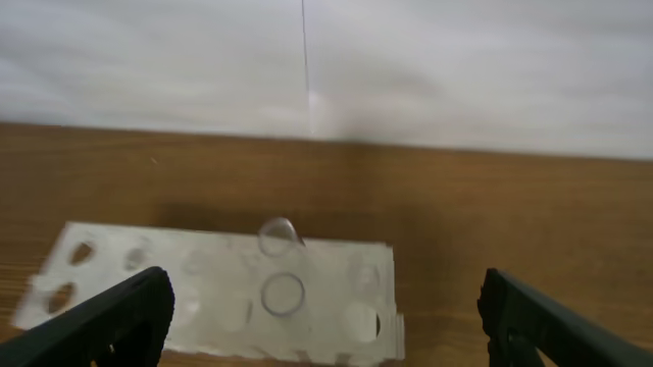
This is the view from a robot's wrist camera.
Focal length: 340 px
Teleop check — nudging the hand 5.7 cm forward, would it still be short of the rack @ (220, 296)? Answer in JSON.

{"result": false}

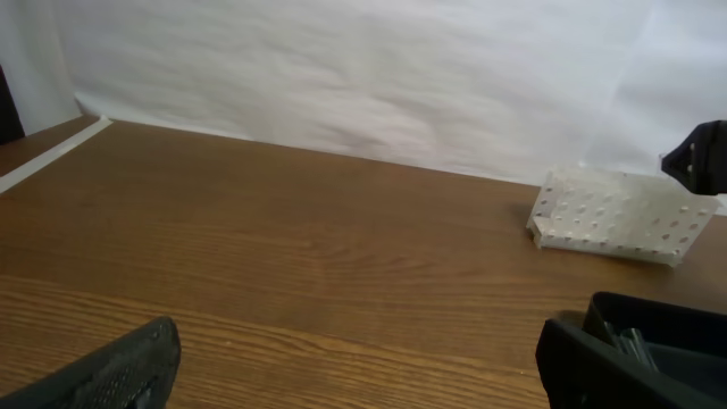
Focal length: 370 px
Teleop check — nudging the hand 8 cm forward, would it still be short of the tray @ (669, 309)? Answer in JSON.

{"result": true}

